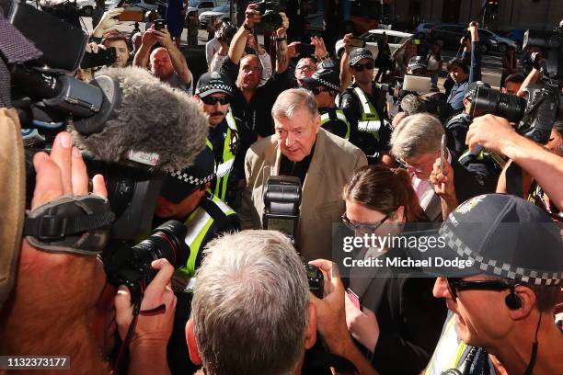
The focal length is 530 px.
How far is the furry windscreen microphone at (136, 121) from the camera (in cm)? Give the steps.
Opposite edges: (72, 129), (207, 129)
True span across the line of sight: about 34.9 cm
Span in the image = 207 - 72 = 135 px
Distance = focal length * true span / span in the image = 530 * 34.9 / 135 = 137.0 cm
